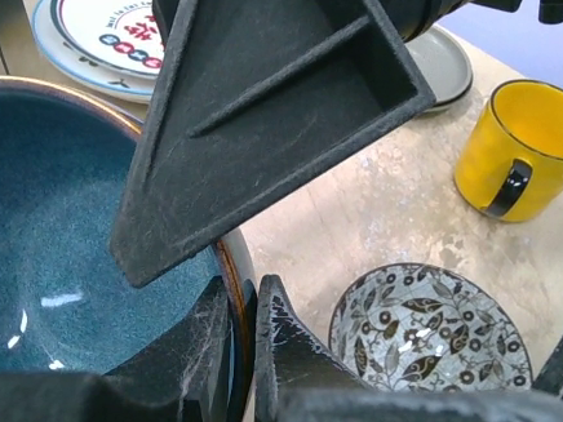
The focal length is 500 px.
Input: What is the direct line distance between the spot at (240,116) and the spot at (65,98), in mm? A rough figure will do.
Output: 52
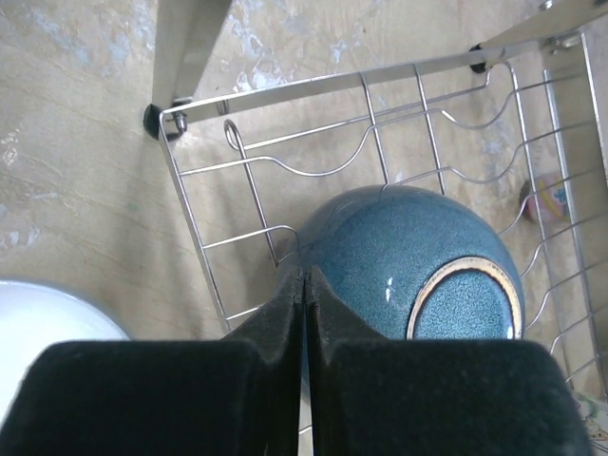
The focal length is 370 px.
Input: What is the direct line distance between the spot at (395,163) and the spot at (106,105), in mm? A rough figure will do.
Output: 195
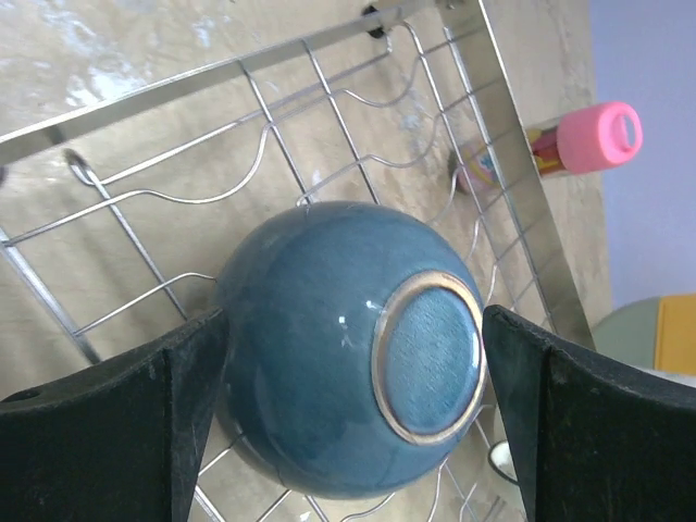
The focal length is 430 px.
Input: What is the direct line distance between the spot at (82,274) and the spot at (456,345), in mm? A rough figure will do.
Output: 168
